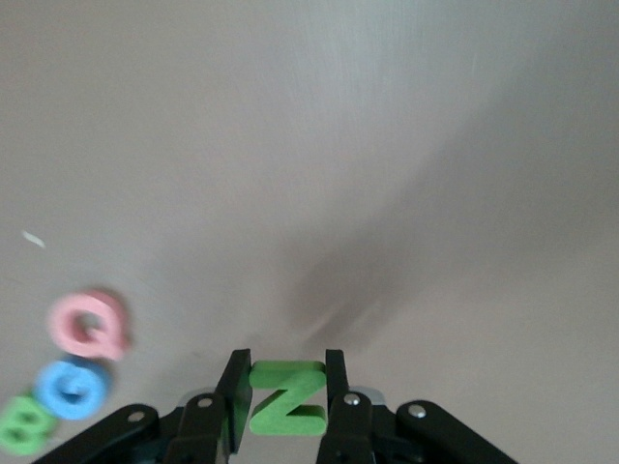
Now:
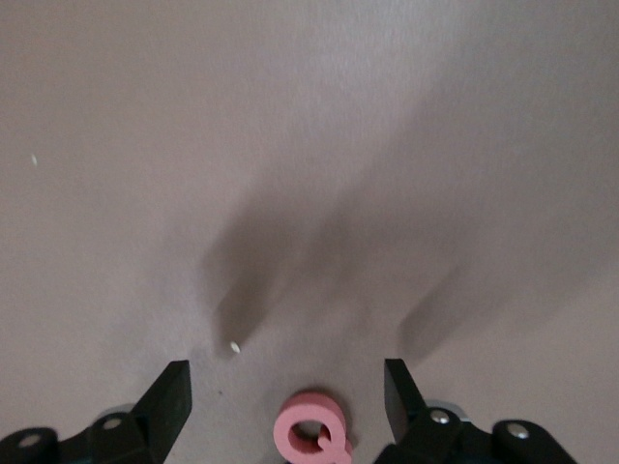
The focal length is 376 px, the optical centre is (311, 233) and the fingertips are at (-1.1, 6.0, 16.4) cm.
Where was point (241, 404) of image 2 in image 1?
[25, 290]
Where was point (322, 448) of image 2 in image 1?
[96, 339]
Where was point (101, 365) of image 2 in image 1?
out of view
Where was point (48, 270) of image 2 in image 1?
out of view
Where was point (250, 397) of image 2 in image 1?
[35, 285]
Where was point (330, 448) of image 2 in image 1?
[103, 339]
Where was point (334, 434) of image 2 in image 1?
[109, 328]
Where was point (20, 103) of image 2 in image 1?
out of view
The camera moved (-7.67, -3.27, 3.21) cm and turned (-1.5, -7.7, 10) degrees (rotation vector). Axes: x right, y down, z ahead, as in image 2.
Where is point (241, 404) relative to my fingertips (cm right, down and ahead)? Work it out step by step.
Same point in image 1: (25, 290)
Lens distortion: small
With the camera's turn undone = (25, 290) rotated by (1.5, 7.7, -10) degrees = (110, 316)
Shift in x = 110 - 241 = -131 px
Pixels from centre = 110 - 311 = -201 px
Depth = (focal length × move right - pixels from centre × move ahead) / shift = (376 × (-7.67) - (-201) × 3.21) / (-131) = (-2883.92 - (-645.21)) / (-131) = -2238.71 / (-131) = 17.1 cm
Right of the camera = (x - centre x) × depth / focal length = (241 - 311) × 17.1 / 376 = -3.2 cm
Down from the camera = (y - centre y) × depth / focal length = (404 - 233) × 17.1 / 376 = 7.8 cm
Offset = (right, down, depth) - fingertips = (-3.2, 7.8, 17.1) - (-1.1, 6.0, 16.4) = (-2.1, 1.8, 0.7) cm
Between the fingers? no
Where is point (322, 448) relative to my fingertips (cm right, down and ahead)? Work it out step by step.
Same point in image 1: (96, 339)
Lens distortion: small
With the camera's turn undone = (96, 339) rotated by (1.5, 7.7, -10) degrees = (179, 351)
Shift in x = 179 - 322 = -143 px
Pixels from centre = 179 - 311 = -132 px
Depth = (focal length × move right - pixels from centre × move ahead) / shift = (376 × (-7.67) - (-132) × 3.21) / (-143) = (-2883.92 - (-423.72)) / (-143) = -2460.2 / (-143) = 17.2 cm
Right of the camera = (x - centre x) × depth / focal length = (322 - 311) × 17.2 / 376 = 0.5 cm
Down from the camera = (y - centre y) × depth / focal length = (448 - 233) × 17.2 / 376 = 9.8 cm
Offset = (right, down, depth) - fingertips = (0.5, 9.8, 17.2) - (-1.1, 6.0, 16.4) = (1.6, 3.8, 0.8) cm
Between the fingers? no
